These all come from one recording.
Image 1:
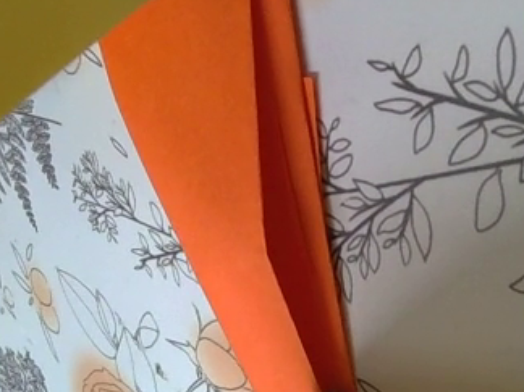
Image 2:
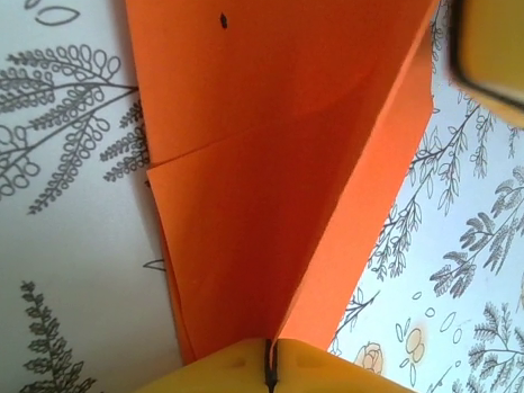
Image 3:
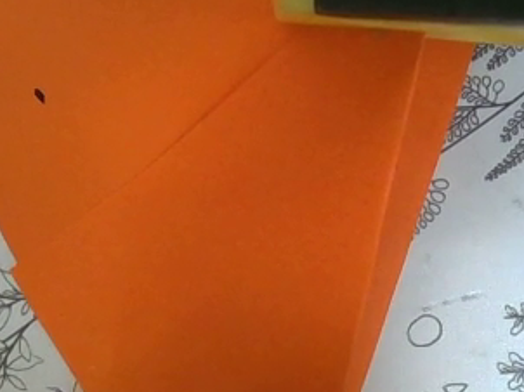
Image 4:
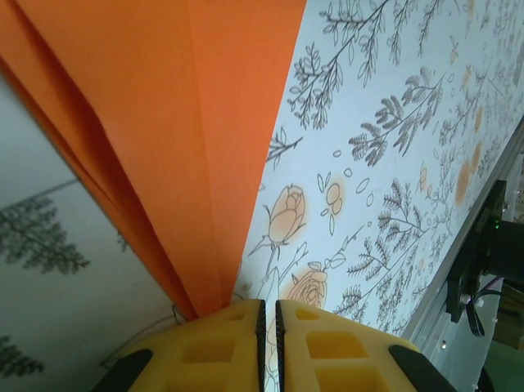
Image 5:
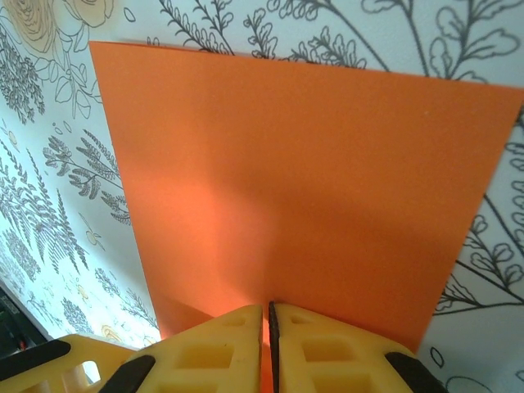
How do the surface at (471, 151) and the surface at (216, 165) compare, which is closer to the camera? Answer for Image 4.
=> surface at (216, 165)
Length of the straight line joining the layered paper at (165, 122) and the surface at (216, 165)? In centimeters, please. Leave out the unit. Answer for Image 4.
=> 1.6
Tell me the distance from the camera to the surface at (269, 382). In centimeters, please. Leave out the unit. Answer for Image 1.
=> 10.0
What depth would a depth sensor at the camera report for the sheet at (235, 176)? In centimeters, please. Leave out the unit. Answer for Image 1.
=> 9.2
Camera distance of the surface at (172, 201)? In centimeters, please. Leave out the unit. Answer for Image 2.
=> 7.8
